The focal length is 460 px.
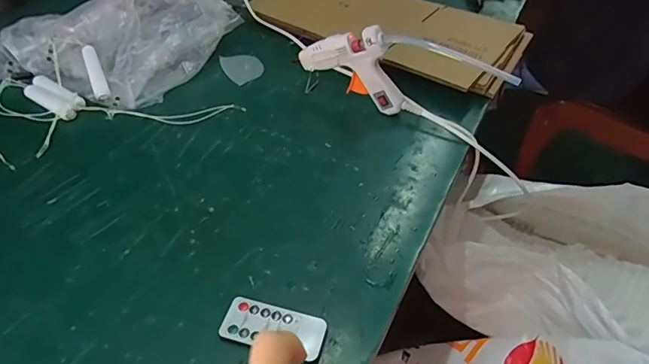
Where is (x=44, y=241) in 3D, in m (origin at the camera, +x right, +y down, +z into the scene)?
(-0.274, 0.058, 0.454)

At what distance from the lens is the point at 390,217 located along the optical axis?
48.0cm

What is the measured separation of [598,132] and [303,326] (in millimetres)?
1245

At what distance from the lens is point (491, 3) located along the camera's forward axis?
0.87 m

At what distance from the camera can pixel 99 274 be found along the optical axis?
1.399ft

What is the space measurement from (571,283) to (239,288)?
45.8cm

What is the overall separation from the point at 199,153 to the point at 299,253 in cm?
18.8

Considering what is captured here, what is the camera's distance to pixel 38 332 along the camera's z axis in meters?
0.39

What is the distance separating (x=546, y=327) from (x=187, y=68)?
25.21 inches

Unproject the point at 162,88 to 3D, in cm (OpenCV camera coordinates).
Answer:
(-22.2, -12.8, 63.6)

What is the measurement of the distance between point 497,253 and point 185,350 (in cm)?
44.7

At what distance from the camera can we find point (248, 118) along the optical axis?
0.59 m

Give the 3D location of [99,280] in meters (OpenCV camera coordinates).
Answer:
(-0.204, 0.089, 0.421)

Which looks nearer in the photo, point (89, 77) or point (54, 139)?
point (54, 139)

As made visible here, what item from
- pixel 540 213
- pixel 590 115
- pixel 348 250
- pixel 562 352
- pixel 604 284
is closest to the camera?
pixel 348 250

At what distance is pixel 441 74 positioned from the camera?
617 mm

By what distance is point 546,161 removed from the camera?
1533 mm

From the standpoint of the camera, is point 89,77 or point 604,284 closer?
point 89,77

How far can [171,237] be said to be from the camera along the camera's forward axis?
18.02 inches

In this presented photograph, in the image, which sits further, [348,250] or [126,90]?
[126,90]

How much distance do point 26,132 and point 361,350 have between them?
0.48 m

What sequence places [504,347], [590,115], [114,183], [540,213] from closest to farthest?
[114,183], [504,347], [540,213], [590,115]

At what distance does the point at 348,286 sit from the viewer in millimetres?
424
